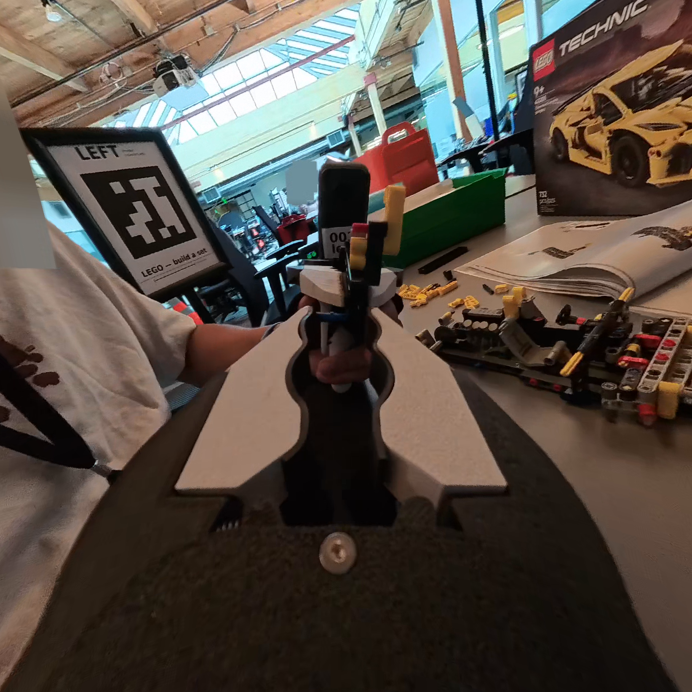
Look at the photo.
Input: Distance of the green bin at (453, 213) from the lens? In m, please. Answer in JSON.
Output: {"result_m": 0.596}
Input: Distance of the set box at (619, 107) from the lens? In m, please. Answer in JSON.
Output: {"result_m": 0.399}
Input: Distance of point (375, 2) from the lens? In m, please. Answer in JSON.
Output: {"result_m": 4.798}
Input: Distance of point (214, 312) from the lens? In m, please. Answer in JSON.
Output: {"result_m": 3.545}
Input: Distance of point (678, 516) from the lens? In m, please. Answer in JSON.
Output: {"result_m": 0.146}
